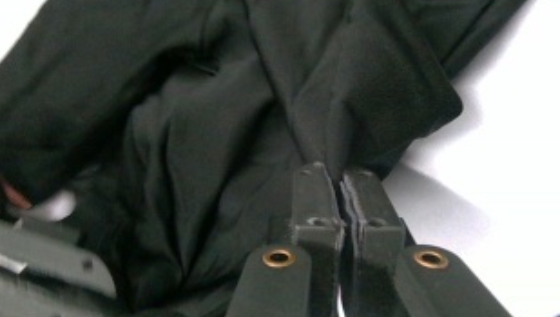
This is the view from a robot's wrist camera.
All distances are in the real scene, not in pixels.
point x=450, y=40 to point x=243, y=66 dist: 9 centimetres.
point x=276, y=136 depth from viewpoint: 18 centimetres.
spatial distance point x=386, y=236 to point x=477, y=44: 11 centimetres.
